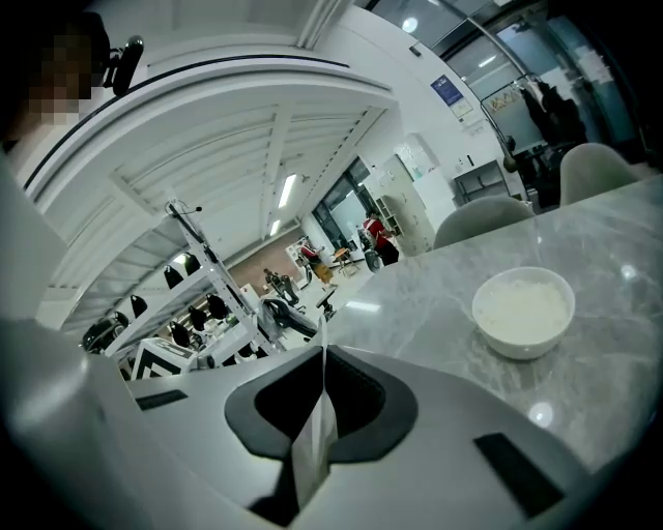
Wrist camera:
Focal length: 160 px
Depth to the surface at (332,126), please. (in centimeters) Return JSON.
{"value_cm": 223}
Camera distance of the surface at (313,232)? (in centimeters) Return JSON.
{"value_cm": 471}
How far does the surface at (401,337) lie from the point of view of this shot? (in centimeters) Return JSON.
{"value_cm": 21}
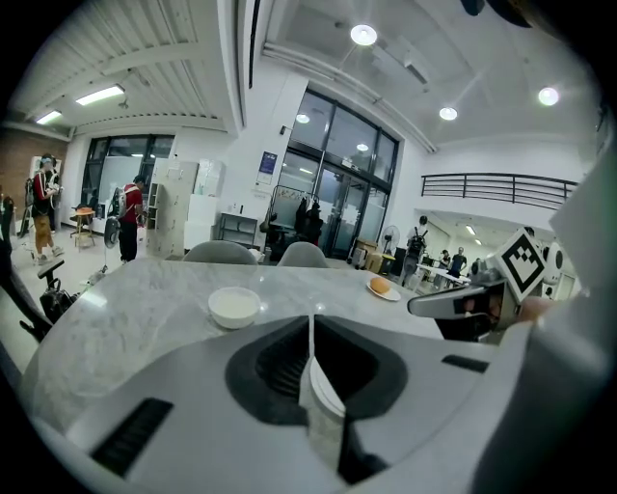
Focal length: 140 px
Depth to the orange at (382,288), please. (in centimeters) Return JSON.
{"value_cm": 55}
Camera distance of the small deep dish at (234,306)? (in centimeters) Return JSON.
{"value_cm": 26}
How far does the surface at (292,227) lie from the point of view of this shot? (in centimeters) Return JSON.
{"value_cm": 345}
